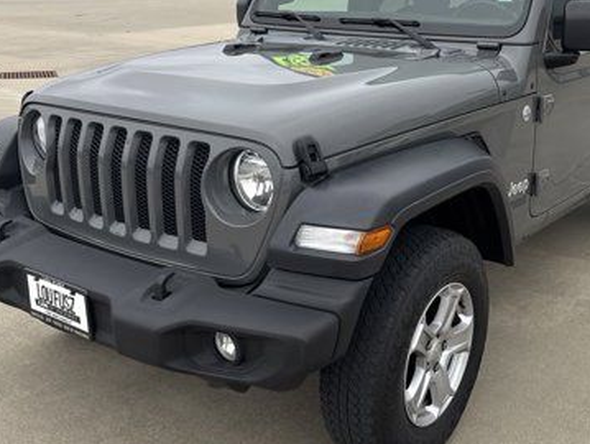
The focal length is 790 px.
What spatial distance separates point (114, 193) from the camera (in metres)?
2.69

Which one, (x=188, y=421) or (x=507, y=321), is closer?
(x=188, y=421)

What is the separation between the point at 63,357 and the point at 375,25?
2011 mm

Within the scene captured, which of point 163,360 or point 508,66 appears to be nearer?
point 163,360

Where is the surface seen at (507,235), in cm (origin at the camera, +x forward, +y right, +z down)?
(295, 81, 5)

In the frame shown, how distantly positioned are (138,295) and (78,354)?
1.34 meters

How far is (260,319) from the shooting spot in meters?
2.21

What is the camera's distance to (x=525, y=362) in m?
3.39

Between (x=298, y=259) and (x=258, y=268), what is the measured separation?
0.16 meters

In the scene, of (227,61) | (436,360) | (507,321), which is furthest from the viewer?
(507,321)

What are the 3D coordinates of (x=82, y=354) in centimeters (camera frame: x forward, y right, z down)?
(362, -93, 59)

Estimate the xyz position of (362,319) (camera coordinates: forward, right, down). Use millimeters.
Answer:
(2371, 203, 294)

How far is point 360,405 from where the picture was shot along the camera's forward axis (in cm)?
240

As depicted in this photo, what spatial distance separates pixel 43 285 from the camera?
2703 mm

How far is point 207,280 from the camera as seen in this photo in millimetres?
2435

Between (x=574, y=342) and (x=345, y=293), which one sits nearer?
(x=345, y=293)

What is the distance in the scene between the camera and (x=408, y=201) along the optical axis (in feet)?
7.71

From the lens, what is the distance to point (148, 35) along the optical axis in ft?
58.9

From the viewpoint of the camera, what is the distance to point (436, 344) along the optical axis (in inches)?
106

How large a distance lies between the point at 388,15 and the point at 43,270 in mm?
1868

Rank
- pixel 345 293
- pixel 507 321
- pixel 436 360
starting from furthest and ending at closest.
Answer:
pixel 507 321 > pixel 436 360 > pixel 345 293

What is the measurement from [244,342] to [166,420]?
997mm

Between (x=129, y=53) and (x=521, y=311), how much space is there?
11656 mm
